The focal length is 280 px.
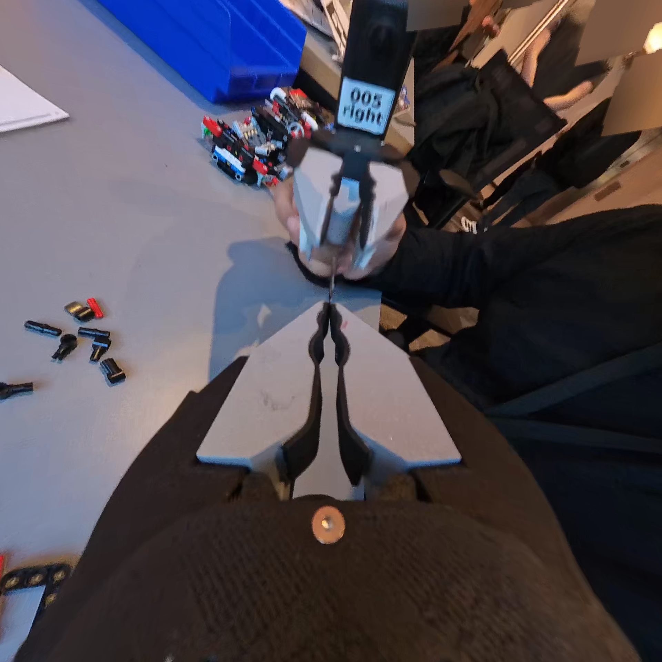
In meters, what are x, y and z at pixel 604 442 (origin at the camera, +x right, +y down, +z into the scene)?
(0.211, 0.086, 0.214)

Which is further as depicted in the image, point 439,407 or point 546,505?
point 439,407

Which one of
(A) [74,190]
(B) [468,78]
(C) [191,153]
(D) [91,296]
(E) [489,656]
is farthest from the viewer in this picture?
(B) [468,78]

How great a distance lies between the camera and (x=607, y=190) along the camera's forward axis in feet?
13.36

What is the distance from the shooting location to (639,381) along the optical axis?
21.6 centimetres

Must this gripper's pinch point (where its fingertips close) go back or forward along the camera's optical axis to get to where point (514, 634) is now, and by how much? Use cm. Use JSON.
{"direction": "back", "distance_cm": 11.4}

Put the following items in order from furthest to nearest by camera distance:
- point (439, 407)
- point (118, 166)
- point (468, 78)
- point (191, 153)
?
1. point (468, 78)
2. point (191, 153)
3. point (118, 166)
4. point (439, 407)

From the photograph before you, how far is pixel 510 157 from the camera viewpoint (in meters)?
1.08

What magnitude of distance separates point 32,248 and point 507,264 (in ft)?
1.53

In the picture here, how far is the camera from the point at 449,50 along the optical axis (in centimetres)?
178.6

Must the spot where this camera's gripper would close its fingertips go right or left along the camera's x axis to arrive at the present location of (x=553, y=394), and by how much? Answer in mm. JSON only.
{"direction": "right", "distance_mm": 199}

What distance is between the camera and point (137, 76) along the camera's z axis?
0.33 meters

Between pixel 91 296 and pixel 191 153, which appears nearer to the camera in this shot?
pixel 91 296

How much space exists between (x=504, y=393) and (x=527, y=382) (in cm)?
2.5

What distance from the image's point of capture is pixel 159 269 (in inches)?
9.09

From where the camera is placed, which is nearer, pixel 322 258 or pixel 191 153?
pixel 322 258

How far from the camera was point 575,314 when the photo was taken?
10.31 inches

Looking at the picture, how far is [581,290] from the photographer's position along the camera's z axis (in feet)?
0.88

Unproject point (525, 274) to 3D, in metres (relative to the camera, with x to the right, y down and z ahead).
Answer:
(0.226, -0.065, 0.322)

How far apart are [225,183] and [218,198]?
31 millimetres

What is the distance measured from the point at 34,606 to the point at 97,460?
0.06 meters

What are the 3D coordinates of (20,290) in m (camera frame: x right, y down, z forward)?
(-0.195, -0.025, 0.174)

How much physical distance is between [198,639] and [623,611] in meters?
0.28

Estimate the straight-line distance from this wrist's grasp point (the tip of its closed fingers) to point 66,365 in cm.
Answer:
16.6

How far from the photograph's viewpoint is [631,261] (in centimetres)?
25.7

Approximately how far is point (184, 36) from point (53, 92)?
17.8 cm

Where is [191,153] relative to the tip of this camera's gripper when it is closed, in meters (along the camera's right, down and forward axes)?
(-0.159, -0.187, 0.164)
